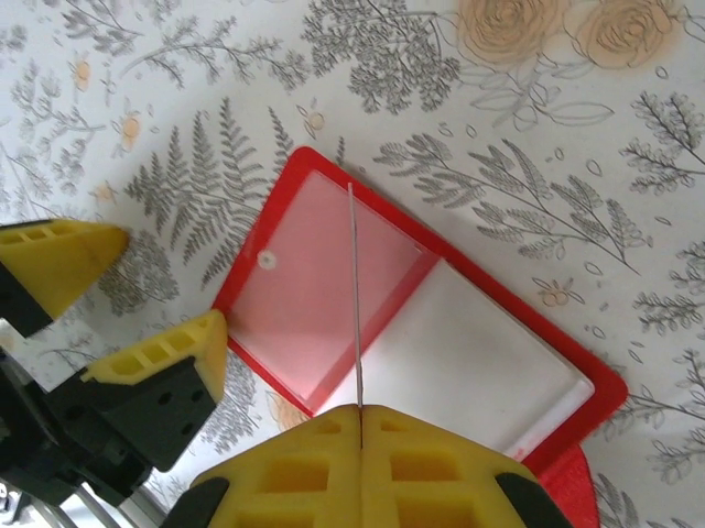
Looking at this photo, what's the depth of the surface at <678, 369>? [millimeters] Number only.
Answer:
148
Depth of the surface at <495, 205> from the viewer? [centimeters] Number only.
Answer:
17.1
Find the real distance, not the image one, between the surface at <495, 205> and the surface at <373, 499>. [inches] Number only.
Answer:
5.4
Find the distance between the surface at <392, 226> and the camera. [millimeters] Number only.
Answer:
181
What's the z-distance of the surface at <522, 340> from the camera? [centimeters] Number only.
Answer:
16.4
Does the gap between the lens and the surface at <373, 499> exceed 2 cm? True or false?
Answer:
True
